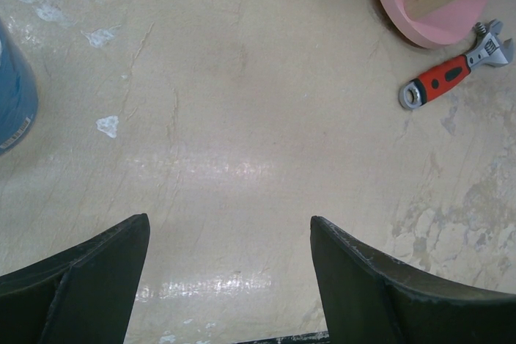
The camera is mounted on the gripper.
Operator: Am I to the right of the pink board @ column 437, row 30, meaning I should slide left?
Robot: No.
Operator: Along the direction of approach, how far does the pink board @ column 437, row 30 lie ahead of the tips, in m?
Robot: 0.293
